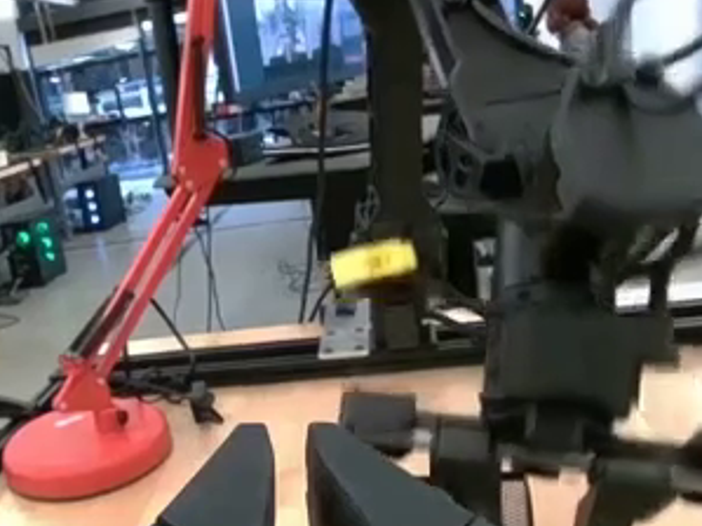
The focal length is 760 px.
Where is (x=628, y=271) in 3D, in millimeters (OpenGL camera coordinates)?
(114, -4, -347)

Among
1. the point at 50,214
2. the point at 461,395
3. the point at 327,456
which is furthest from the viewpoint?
the point at 50,214

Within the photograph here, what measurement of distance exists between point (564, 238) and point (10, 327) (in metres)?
4.034

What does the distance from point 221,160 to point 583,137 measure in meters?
0.375

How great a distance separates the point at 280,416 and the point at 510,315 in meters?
0.360

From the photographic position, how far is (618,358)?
1.099ft

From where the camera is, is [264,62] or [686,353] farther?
[264,62]

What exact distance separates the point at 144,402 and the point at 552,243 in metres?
0.435

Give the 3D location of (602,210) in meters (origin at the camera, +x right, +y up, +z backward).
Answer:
(0.093, 0.019, -0.311)

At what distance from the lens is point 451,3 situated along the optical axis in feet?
1.476

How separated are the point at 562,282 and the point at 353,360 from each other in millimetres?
402

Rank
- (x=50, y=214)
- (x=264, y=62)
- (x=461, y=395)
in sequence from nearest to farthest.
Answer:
(x=461, y=395) < (x=264, y=62) < (x=50, y=214)

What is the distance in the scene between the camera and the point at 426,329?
2.512 ft

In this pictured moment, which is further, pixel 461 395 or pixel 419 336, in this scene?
pixel 419 336

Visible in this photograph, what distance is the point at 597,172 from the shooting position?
31.3 centimetres

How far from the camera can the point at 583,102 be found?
0.329 metres

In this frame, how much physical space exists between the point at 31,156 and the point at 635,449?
4650 millimetres

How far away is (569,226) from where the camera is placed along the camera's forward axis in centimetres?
33.0

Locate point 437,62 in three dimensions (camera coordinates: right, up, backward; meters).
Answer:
(0.045, 0.110, -0.445)

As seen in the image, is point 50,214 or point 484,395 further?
point 50,214

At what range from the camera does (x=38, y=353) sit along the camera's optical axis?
11.132 ft

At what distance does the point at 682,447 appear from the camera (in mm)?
342

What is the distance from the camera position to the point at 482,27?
1.456 ft
